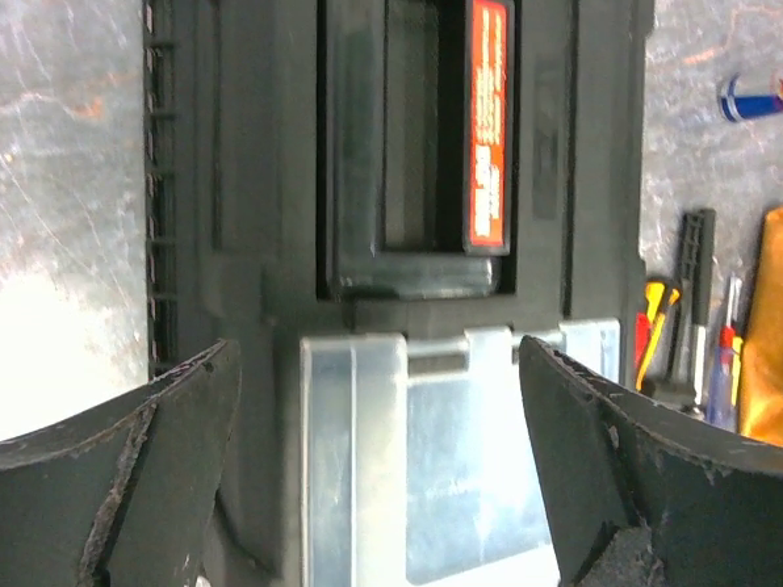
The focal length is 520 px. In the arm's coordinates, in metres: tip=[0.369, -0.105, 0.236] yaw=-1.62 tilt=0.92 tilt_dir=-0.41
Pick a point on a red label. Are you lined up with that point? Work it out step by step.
Red label: at (488, 13)
Going straight down, the gripper lands at: (354, 344)
Offset right in the picture ≈ 0.050 m
Offset up in the picture ≈ 0.116 m
Picture right, in the arm's axes = (cos(yaw), sin(yaw)) = (cos(-1.62), sin(-1.62)) = (-0.049, -0.999)
Picture up, in the arm's axes = (-sin(yaw), cos(yaw)) = (0.999, -0.049)
Move = offset right × picture right + offset up × picture up = 0.050 × (-0.049, -0.999) + 0.116 × (0.999, -0.049) = (0.113, -0.056) m
Target = tip + move = (0.369, -0.105) + (0.113, -0.056) = (0.482, -0.161) m
Length of the move = √(0.113² + (-0.056)²) = 0.126 m
Lined up (within 0.02 m)? 0.126 ≥ 0.02, so no
